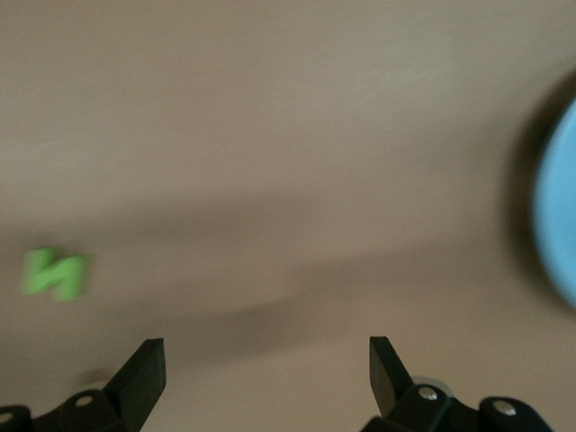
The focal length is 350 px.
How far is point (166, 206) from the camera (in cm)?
23.1
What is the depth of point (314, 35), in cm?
21.4
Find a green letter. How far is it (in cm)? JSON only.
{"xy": [65, 274], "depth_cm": 22.8}
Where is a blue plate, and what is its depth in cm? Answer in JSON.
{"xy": [554, 193], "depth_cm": 23.2}
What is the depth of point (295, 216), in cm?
23.5
